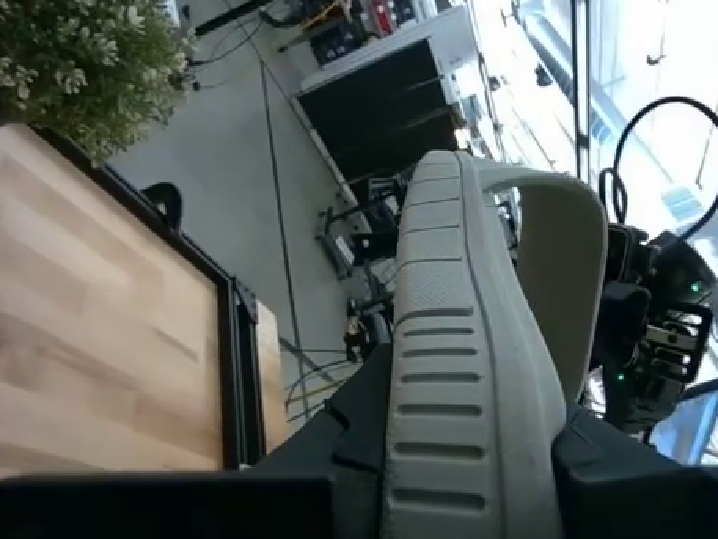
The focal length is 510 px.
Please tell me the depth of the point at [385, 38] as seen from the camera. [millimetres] About 4891 mm.
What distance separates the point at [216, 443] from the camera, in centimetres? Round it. About 63 cm.
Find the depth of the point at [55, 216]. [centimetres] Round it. About 53 cm.
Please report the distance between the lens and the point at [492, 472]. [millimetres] About 62 mm.
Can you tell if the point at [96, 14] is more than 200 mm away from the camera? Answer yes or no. Yes.
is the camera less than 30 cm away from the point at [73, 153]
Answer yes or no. No.
